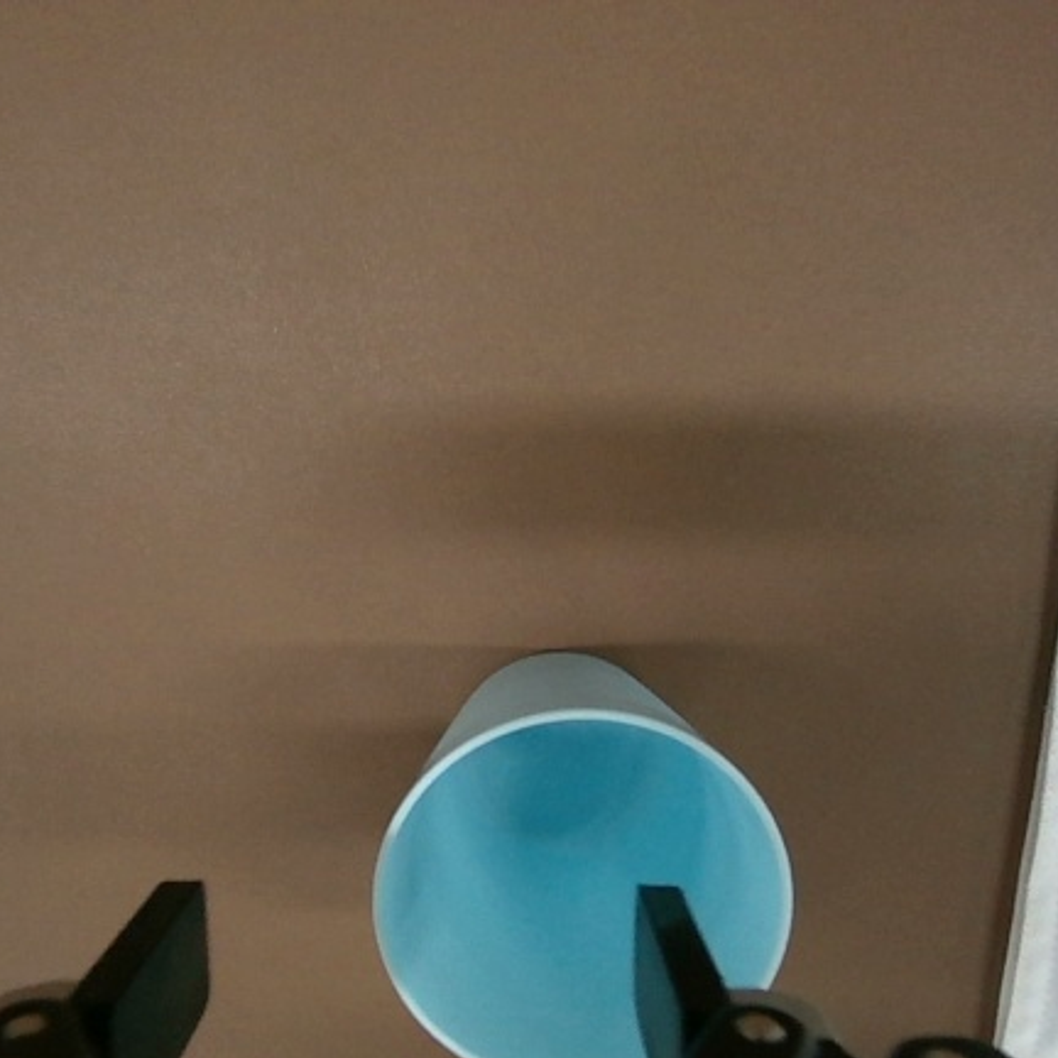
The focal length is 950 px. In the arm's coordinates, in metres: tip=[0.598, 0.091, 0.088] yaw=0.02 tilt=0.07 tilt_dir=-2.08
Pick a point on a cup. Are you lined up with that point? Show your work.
Cup: pixel (564, 794)
Going straight down, the gripper lands at: (439, 843)
Error right in the image ≈ 0.030 m
Error up in the image ≈ -0.004 m
Image right, in the arm's axes = (cos(yaw), sin(yaw)) = (cos(0.02), sin(0.02)) = (1.000, 0.020)
Image up, in the arm's axes = (-sin(yaw), cos(yaw)) = (-0.020, 1.000)
Move = error right × image right + error up × image up = 0.030 × (1.000, 0.020) + (-0.004) × (-0.020, 1.000) = (0.030, -0.003) m
Goal = tip + move = (0.598, 0.091) + (0.030, -0.003) = (0.628, 0.088) m
Length of the move = √(0.030² + (-0.003)²) = 0.030 m
Lined up (within 0.02 m)? 0.030 ≥ 0.02, so no
